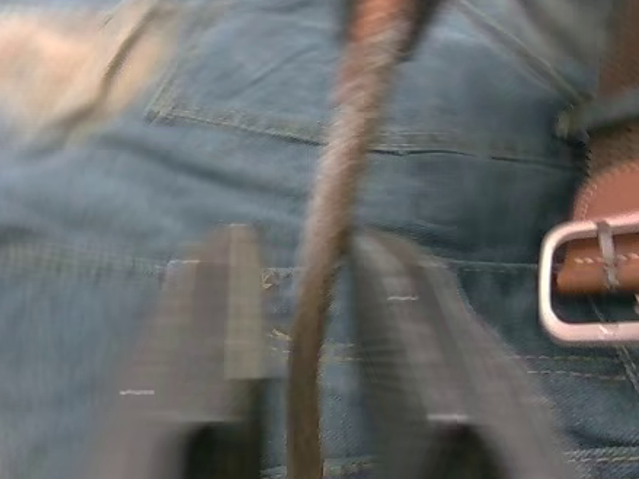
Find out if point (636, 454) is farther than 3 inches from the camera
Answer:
Yep
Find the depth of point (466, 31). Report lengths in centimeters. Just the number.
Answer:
31
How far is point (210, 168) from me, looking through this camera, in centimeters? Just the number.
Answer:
27
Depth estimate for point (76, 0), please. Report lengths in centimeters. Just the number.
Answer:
39
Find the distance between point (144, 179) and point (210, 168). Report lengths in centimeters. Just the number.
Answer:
3
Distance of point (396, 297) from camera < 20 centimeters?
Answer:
Yep
